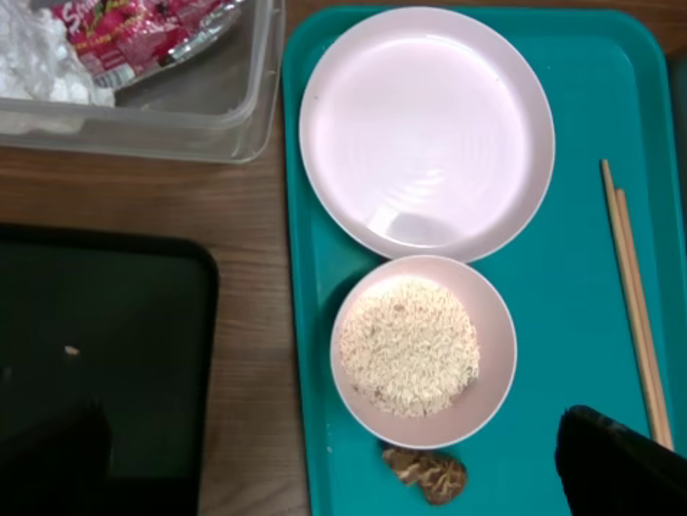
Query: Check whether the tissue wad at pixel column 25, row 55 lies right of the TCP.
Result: No.
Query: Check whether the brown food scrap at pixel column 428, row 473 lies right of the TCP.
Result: Yes.
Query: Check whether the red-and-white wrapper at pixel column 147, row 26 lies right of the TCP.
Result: No.
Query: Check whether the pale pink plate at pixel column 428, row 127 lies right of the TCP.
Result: Yes.
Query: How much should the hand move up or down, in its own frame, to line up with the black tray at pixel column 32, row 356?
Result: Down by 4.7 inches.
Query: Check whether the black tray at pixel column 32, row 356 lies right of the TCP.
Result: No.
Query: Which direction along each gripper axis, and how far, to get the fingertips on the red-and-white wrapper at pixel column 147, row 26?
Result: Left by 4.6 inches, up by 2.9 inches, forward by 9.8 inches.
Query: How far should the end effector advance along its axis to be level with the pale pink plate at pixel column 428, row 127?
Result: 11.3 inches.
